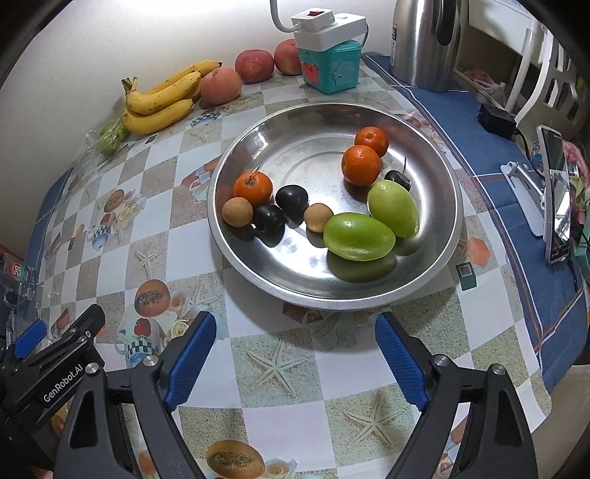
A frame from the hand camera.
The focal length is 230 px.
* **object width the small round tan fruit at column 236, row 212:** 2.6 cm.
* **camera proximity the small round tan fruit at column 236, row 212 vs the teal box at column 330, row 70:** The small round tan fruit.
